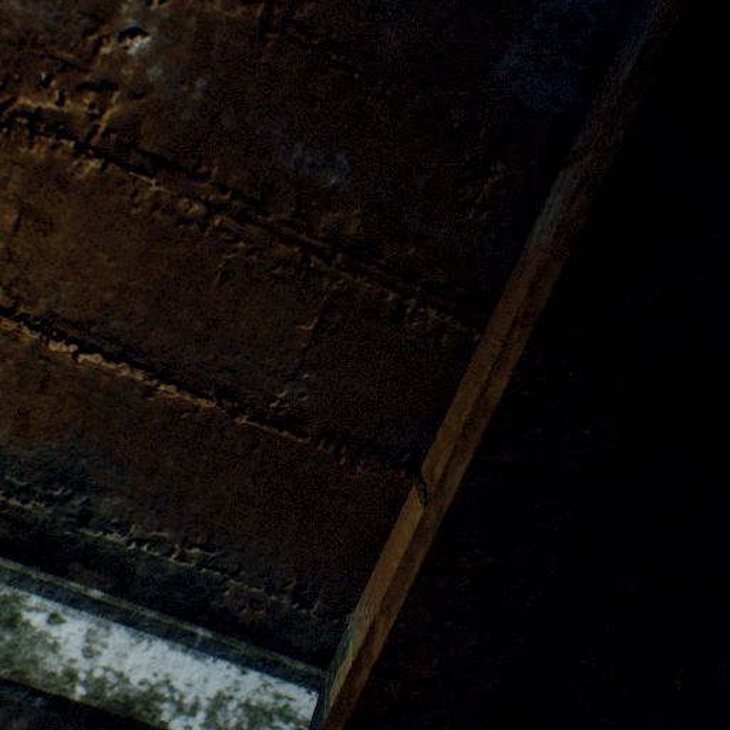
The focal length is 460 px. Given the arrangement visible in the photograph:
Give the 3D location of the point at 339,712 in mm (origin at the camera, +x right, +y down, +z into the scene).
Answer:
(-36, 508, 660)

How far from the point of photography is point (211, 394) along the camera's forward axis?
875 mm

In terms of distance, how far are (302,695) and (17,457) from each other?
0.72 metres

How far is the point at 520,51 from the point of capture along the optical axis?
0.82 metres

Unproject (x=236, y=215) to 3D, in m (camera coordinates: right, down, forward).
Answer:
(-0.23, -0.27, 0.84)

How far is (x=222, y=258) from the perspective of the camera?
85 cm

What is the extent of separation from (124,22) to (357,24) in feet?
1.30

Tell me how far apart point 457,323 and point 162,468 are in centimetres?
63

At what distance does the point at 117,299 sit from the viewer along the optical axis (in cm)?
85

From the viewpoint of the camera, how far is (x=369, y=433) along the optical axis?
890mm

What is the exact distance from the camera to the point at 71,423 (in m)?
0.87

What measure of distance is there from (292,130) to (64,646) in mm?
1031

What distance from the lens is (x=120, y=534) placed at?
898mm

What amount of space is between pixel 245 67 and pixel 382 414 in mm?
667

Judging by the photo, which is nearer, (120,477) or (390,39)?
(390,39)

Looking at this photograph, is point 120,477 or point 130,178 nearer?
point 130,178

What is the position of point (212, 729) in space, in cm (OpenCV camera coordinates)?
(-28, 68, 86)

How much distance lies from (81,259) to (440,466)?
2.42 feet

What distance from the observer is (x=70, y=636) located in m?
0.87

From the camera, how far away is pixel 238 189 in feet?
2.75
